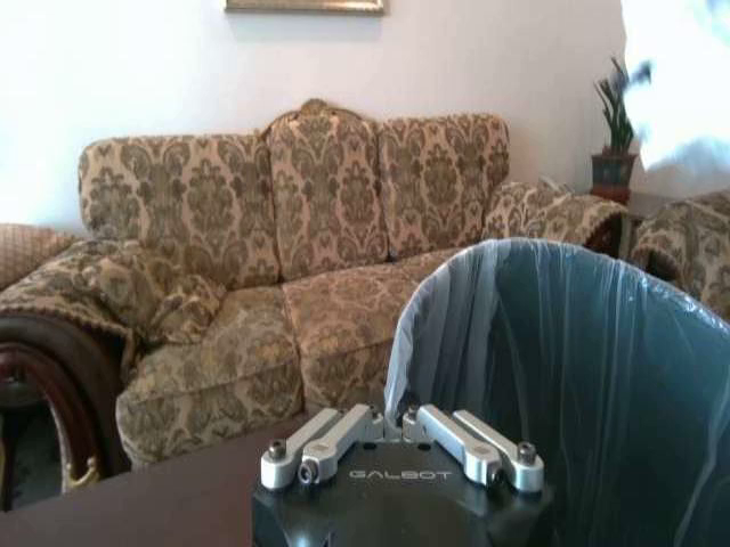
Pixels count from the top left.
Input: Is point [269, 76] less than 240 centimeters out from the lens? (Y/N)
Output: Y
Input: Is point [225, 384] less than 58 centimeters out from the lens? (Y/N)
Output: N
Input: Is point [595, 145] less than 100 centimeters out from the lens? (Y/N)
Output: N
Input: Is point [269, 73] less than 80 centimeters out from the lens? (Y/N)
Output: N
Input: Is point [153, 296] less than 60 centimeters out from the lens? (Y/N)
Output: N
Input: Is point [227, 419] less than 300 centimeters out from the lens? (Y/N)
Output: Y
